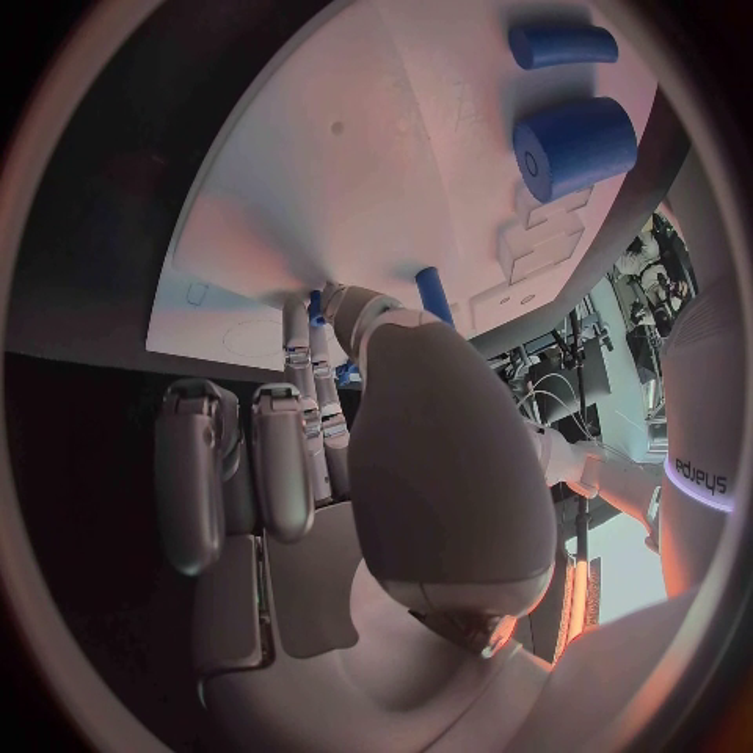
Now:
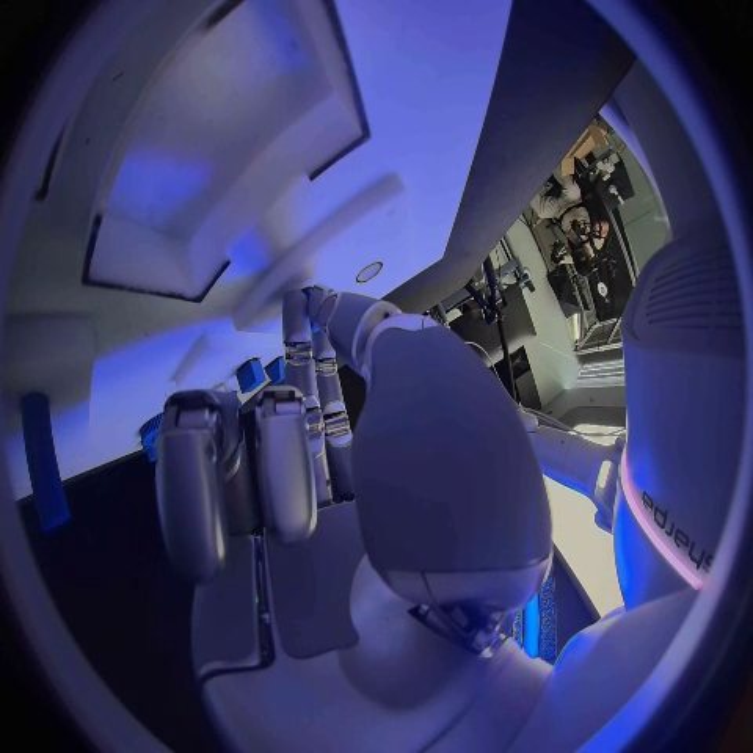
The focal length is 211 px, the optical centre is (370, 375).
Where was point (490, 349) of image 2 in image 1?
[566, 398]
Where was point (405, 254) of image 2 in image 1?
[540, 294]
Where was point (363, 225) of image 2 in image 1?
[540, 276]
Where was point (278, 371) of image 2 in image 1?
hidden
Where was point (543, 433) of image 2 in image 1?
[609, 464]
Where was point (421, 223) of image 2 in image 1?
[554, 279]
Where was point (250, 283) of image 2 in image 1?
[494, 286]
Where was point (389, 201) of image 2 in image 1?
[552, 269]
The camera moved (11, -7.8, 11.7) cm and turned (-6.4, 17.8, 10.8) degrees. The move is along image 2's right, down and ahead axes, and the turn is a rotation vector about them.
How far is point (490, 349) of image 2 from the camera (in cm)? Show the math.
Same point in image 1: (566, 398)
Lens distortion: too large to triangulate
Estimated depth ≈ 133.6 cm
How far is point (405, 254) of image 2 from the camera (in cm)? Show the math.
Same point in image 1: (540, 294)
Lens distortion: too large to triangulate
Estimated depth ≈ 16.7 cm
